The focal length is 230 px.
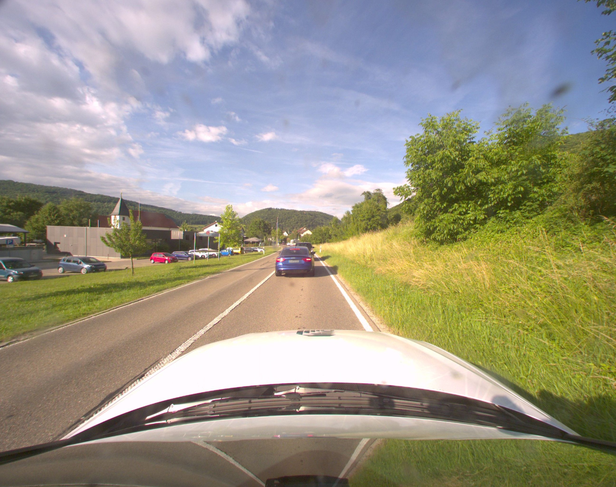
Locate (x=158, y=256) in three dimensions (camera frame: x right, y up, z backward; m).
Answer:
(-21.60, -2.03, -32.43)

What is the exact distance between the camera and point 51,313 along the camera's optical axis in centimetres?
610

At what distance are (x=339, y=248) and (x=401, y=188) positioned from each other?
40.5 feet

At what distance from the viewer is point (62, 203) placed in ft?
212

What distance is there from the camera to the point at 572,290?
380 cm

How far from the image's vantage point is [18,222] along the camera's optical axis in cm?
5979

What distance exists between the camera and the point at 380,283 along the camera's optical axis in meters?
7.08

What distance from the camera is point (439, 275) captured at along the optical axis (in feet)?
21.8

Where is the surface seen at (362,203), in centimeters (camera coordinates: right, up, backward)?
(996, 755, -4565)

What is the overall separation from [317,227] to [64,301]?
67384 mm

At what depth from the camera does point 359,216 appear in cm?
4083

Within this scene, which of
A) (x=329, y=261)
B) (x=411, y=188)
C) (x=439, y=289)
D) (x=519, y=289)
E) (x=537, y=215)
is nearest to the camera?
(x=519, y=289)

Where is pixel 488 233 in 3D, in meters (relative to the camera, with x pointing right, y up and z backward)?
(7.11, 0.34, -9.30)

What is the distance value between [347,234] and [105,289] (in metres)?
31.5

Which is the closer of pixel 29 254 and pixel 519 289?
pixel 519 289

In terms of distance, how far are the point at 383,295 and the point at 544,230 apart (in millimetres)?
5725

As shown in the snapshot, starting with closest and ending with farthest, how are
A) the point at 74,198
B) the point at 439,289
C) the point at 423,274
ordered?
the point at 439,289, the point at 423,274, the point at 74,198

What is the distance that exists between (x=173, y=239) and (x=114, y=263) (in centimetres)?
2065

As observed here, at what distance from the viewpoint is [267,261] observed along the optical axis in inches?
773

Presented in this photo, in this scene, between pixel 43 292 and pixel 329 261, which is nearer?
pixel 43 292

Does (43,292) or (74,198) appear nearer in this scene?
(43,292)

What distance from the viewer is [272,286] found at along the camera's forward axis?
328 inches

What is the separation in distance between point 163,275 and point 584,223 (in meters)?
18.3
